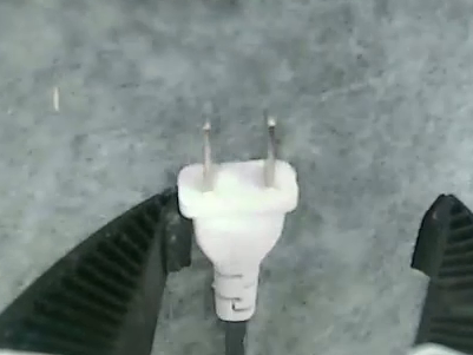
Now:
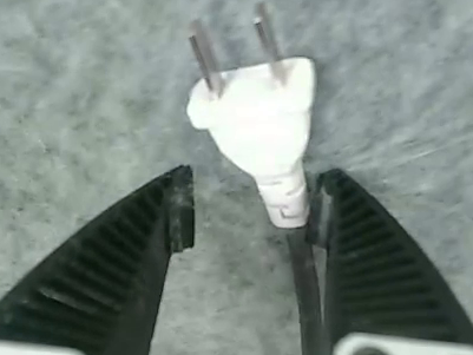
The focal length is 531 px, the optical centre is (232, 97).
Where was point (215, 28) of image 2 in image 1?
[77, 161]
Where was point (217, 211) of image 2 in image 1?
hidden
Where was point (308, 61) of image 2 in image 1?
moved
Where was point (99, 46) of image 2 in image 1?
out of view
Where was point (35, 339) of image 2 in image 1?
on the gripper
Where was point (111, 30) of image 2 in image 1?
out of view
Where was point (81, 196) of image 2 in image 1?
out of view
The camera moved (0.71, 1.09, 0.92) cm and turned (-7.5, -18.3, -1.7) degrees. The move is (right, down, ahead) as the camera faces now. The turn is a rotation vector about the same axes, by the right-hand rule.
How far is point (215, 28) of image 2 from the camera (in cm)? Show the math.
Match in image 1: (77, 161)
Lens distortion: small
With the camera's turn undone = (77, 161) rotated by (7.5, 18.3, 1.7) degrees = (251, 88)
Shift in y = 88 - 28 = 60 px
Pixels from centre = 88 - 97 = -9 px
Depth = (focal length × move down - pixels from centre × move ahead) / shift = (531 × 1.09 - (-9) × 0.92) / 60 = (578.79 - (-8.28)) / 60 = 587.07 / 60 = 9.8 cm
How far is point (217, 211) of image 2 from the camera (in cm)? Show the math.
Match in image 1: hidden, so can't triangulate
Estimated depth ≈ 12.2 cm
